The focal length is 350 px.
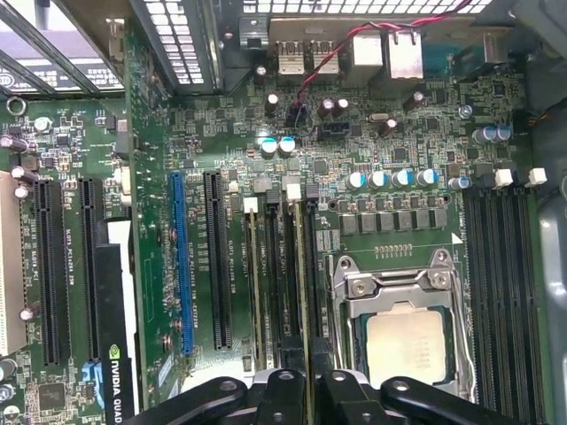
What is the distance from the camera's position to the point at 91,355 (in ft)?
0.550

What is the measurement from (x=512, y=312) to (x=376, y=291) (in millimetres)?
82

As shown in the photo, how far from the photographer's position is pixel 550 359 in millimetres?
201

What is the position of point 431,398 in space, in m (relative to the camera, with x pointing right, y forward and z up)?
(0.043, 0.099, -0.052)

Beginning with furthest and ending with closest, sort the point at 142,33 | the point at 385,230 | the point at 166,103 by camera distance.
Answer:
the point at 385,230, the point at 166,103, the point at 142,33

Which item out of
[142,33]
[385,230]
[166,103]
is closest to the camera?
[142,33]

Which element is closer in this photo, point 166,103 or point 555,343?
point 166,103

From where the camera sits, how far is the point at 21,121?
0.579 feet

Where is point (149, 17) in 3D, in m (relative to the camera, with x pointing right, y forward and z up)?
(-0.044, 0.116, 0.067)

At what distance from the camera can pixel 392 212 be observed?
19.1 cm

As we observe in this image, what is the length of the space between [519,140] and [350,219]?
116 millimetres

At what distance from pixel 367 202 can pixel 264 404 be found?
12.7 cm

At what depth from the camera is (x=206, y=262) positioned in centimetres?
18.4

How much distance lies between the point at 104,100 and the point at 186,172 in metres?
0.057

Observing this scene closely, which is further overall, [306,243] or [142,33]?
[306,243]

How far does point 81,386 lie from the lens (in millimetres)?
176

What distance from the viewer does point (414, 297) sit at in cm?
18.9

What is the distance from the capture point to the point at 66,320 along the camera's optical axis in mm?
175

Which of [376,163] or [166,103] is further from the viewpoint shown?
[376,163]

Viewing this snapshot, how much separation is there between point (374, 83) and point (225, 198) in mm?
99

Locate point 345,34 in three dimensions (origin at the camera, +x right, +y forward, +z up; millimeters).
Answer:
(31, 170, 90)

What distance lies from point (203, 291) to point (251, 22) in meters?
0.132

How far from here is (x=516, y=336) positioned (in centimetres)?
19.8
